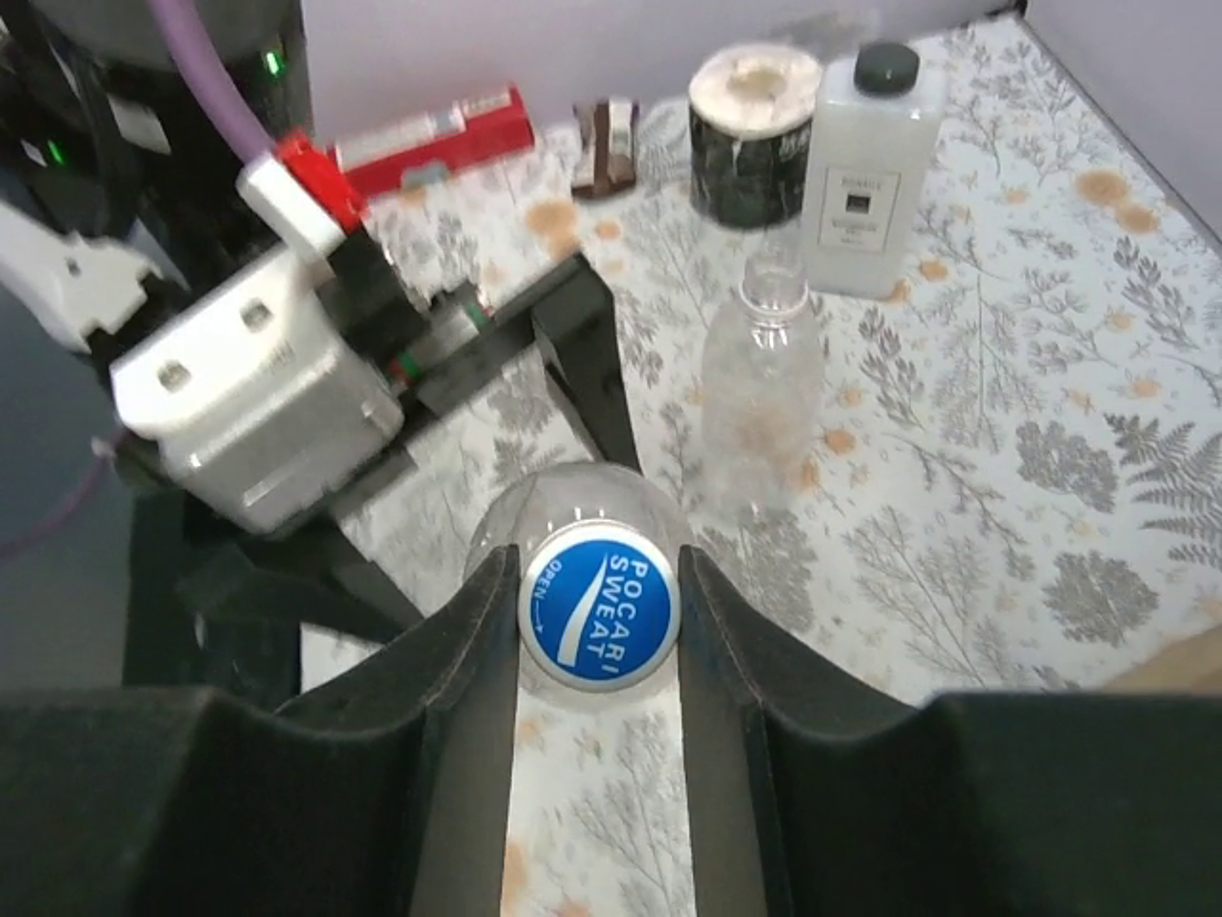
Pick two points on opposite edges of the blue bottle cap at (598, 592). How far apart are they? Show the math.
Real size ≈ 3.1 cm
Edges: (598, 520), (598, 690)
Size in the image = 690 - 520 = 170 px
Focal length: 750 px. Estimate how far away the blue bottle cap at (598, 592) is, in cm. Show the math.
Distance = focal length · real size / size in the image = 750 · 3.1 / 170 = 13.7 cm
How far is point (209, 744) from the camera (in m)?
0.03
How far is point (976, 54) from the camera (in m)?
0.69
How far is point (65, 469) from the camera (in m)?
0.60
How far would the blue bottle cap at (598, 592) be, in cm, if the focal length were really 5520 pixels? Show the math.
Distance = focal length · real size / size in the image = 5520 · 3.1 / 170 = 100.7 cm
